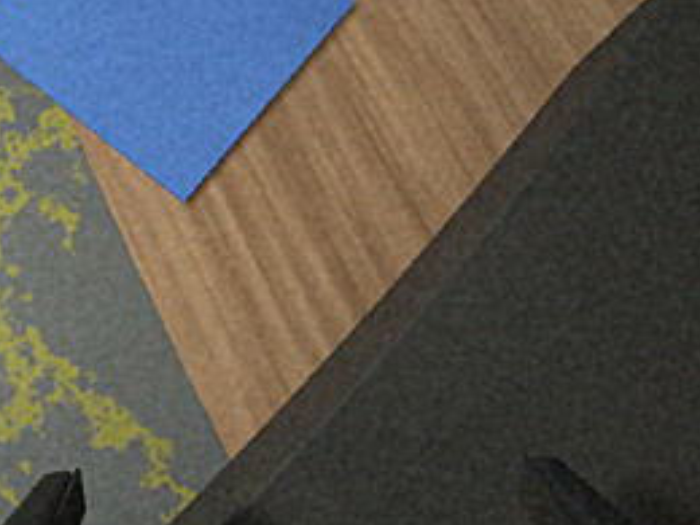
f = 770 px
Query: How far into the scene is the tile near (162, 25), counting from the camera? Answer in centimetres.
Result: 21.4
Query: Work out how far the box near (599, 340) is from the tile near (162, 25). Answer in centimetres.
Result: 15.0
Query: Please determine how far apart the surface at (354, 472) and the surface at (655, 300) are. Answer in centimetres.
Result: 7.2
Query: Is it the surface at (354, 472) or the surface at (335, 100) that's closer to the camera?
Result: surface at (354, 472)
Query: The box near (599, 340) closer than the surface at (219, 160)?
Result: yes
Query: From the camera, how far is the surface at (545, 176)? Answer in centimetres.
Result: 15.3
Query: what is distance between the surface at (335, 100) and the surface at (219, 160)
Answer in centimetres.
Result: 4.0
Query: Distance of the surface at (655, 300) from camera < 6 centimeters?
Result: no
